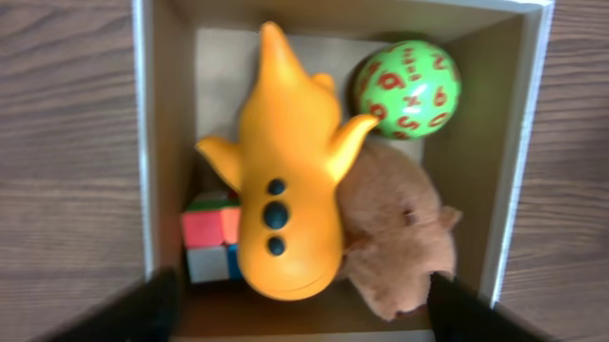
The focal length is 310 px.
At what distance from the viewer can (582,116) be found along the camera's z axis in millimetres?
267

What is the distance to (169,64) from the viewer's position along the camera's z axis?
0.158 meters

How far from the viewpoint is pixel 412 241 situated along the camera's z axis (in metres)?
0.157

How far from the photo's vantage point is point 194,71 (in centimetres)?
21.7

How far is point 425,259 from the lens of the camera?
15.7 centimetres

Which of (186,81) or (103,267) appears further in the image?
(103,267)

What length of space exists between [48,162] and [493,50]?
30.7 centimetres

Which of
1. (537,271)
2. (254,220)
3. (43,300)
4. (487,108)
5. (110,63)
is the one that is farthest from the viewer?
(537,271)

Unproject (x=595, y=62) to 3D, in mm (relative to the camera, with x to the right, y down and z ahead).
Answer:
(244, -93, 259)

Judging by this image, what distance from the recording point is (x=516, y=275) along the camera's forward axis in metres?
0.292

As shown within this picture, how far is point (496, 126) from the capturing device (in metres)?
0.173

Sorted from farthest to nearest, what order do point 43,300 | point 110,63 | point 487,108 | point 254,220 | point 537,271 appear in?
point 537,271
point 43,300
point 110,63
point 487,108
point 254,220

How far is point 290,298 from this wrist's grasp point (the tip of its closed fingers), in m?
0.067

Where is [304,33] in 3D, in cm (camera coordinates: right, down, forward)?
(-0.1, -9.9, 21.9)

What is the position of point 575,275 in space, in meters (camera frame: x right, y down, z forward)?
(0.264, 0.101, 0.300)

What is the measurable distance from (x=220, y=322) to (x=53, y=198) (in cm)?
16.3

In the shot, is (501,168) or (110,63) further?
(110,63)

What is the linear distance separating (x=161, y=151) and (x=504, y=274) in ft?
1.029

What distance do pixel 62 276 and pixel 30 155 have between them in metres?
0.098

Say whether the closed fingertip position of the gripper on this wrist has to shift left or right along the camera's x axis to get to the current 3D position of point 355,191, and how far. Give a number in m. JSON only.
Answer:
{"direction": "right", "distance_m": 0.028}

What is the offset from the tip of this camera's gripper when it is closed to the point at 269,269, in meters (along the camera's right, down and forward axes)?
(-0.016, 0.013, 0.053)

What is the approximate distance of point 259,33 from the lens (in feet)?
0.730

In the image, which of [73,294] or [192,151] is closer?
[192,151]

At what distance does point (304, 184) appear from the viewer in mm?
155

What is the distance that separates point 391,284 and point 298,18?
6.34 inches

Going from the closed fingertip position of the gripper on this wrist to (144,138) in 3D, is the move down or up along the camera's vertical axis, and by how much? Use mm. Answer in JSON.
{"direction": "up", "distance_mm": 49}

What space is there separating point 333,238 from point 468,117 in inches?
4.79
